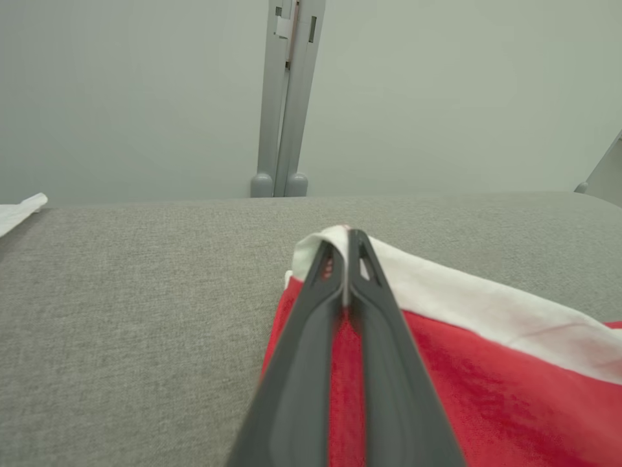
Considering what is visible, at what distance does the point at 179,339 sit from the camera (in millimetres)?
160

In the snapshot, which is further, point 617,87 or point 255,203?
point 617,87

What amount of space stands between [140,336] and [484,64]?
27.14 inches

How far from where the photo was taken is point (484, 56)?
0.55m

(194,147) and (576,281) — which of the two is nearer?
(576,281)

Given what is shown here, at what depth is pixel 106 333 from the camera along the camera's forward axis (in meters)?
0.16

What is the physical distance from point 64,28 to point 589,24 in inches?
35.84

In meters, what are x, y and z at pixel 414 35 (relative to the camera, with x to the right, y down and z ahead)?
(0.173, -0.330, 0.498)

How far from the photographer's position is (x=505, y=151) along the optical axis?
71.8 cm

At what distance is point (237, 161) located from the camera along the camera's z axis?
0.55 meters

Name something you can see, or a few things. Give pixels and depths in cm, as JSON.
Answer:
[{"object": "grey post", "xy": [277, 97], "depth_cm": 50.7}]

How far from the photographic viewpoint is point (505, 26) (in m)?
0.53

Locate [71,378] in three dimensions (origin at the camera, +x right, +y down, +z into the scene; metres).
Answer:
(-0.101, 0.061, 0.139)

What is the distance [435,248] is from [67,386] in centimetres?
24.2

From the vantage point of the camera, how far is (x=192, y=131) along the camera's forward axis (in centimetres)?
50.1

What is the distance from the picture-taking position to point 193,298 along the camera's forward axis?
18.2cm

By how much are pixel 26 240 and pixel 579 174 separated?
1.20 metres

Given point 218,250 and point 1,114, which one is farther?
point 1,114
